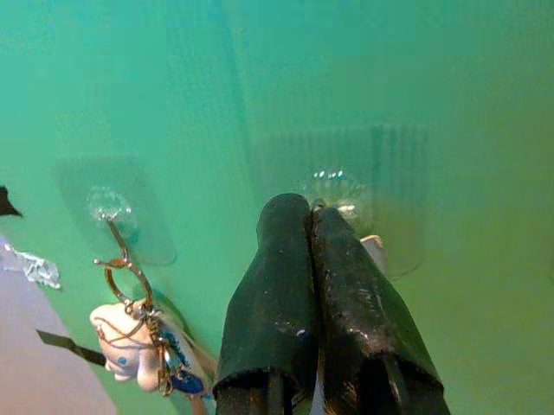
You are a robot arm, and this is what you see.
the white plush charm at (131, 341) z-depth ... 17.2 cm
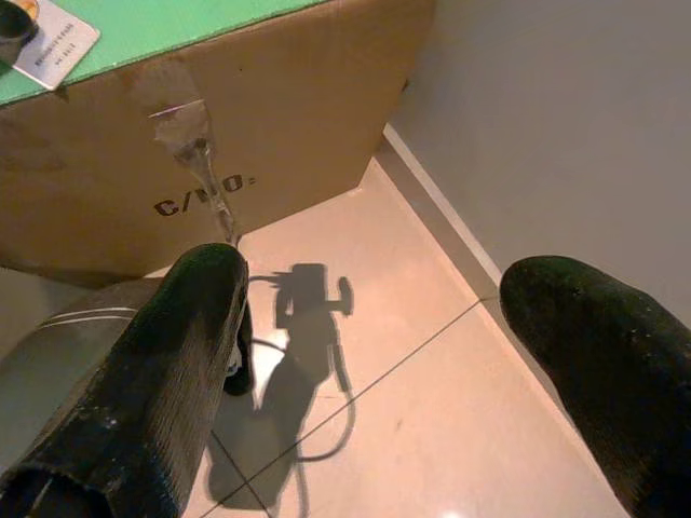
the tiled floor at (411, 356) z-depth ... 74.0 cm
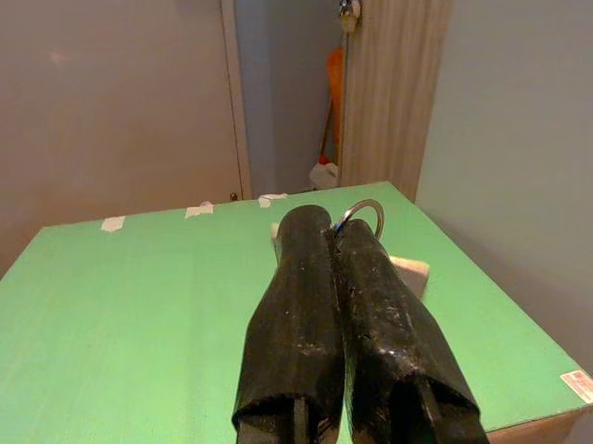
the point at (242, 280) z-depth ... 46.7 cm
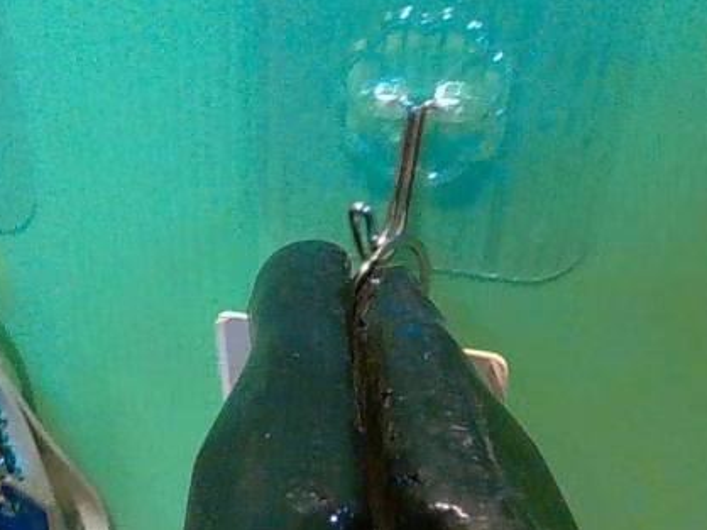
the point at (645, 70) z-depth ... 9.8 cm
